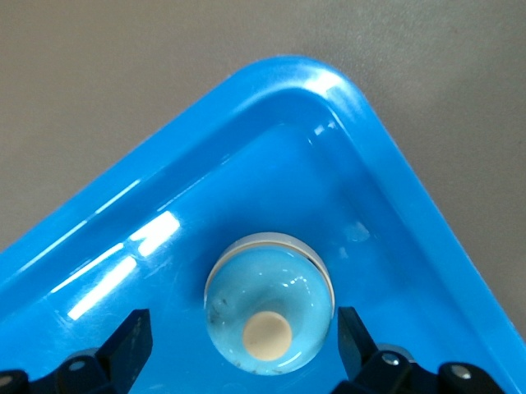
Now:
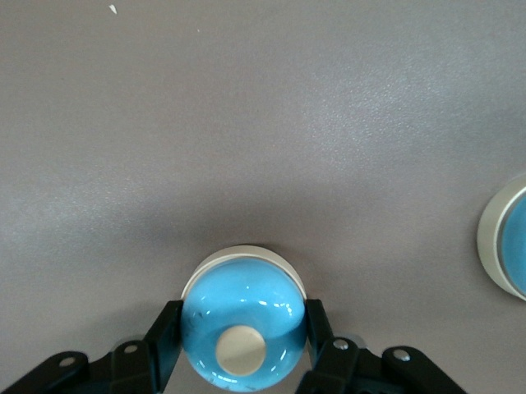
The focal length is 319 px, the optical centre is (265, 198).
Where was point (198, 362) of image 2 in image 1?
moved
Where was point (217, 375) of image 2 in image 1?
moved
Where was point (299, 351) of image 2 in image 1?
moved
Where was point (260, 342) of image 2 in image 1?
moved
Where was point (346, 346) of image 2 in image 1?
on the gripper
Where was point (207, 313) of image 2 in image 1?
moved
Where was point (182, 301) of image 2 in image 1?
on the gripper
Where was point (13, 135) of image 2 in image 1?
out of view
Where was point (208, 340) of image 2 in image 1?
moved
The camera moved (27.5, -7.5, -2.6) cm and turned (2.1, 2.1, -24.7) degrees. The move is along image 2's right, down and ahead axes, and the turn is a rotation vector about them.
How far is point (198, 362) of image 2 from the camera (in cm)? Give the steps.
Same point in image 1: it moved, so can't triangulate
Estimated depth ≈ 12.8 cm
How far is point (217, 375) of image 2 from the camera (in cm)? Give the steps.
Same point in image 1: it moved, so can't triangulate
Estimated depth ≈ 12.6 cm
